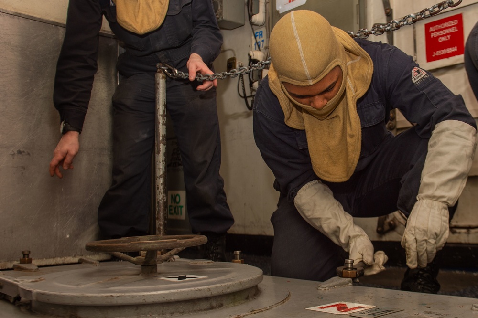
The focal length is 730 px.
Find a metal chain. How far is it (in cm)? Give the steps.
Pixel: (215, 76)
Opposite edges: (157, 67), (269, 63)
Size in pixels = √((269 - 157)² + (67 - 63)²) = 112 px
True size ≈ 40.8 cm
Distance from the camera = focal length · true size / size in pixels = 730 · 40.8 / 112 = 265.9 cm
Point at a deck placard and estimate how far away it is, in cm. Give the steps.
Pixel: (341, 308)
Opposite edges: (305, 308), (374, 306)
Size in pixels = √((374 - 305)² + (308 - 306)²) = 69 px
True size ≈ 18.3 cm
Distance from the camera = focal length · true size / size in pixels = 730 · 18.3 / 69 = 193.6 cm
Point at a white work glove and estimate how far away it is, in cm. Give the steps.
Pixel: (333, 221)
Opposite edges: (301, 187), (382, 264)
Size in pixels = √((382 - 301)² + (264 - 187)²) = 112 px
True size ≈ 37.5 cm
Distance from the camera = focal length · true size / size in pixels = 730 · 37.5 / 112 = 244.4 cm
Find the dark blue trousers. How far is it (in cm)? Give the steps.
Pixel: (139, 150)
Opposite edges: (146, 233), (154, 64)
Size in pixels = √((154 - 146)² + (233 - 64)²) = 169 px
True size ≈ 70.2 cm
Distance from the camera = focal length · true size / size in pixels = 730 · 70.2 / 169 = 303.2 cm
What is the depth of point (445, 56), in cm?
325.1
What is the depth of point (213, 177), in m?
3.043
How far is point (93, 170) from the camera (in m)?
3.151
